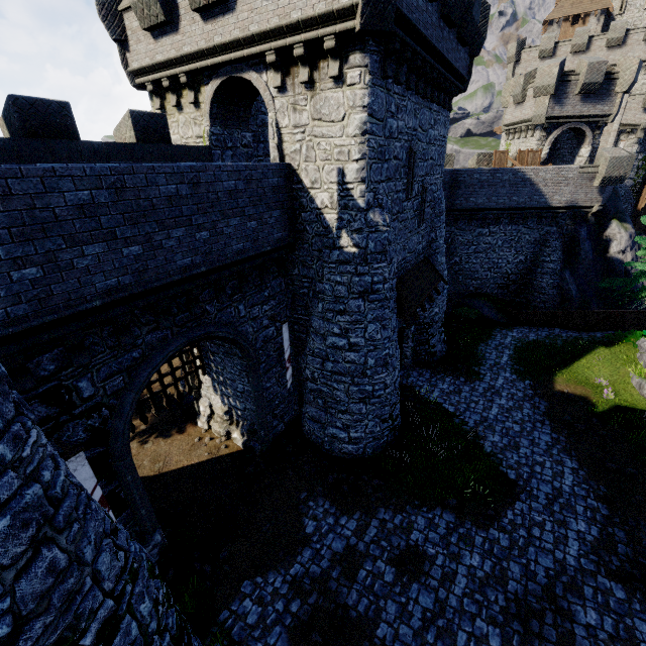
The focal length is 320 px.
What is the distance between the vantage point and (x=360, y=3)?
765 centimetres

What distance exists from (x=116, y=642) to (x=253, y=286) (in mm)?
8831

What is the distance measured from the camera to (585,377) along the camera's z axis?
17.4 metres

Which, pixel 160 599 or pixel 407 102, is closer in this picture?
pixel 160 599

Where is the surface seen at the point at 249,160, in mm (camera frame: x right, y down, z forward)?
(-3152, -6979, 13914)

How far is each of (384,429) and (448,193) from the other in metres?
17.1

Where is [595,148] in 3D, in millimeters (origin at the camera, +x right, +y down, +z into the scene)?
(21265, -13611, 25250)

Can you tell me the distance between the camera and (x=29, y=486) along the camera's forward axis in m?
3.90

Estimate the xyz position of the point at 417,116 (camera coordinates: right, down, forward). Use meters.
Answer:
(3.56, -7.78, 12.17)

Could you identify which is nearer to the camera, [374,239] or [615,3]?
[374,239]

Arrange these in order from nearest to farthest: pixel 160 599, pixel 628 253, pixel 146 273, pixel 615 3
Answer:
1. pixel 160 599
2. pixel 146 273
3. pixel 628 253
4. pixel 615 3

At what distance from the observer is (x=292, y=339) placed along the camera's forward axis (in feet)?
45.8

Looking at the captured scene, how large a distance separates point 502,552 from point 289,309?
10.8 metres

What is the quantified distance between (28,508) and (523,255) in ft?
95.8

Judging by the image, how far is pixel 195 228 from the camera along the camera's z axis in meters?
8.22

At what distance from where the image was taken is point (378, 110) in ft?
30.8

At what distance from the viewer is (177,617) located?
21.9 feet

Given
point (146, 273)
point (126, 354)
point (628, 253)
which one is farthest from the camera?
point (628, 253)

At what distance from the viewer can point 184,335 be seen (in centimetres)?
902

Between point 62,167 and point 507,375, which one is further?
point 507,375

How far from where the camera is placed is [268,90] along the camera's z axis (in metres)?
10.2

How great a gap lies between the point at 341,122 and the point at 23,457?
33.6 ft

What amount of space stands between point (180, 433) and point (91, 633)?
37.9 ft
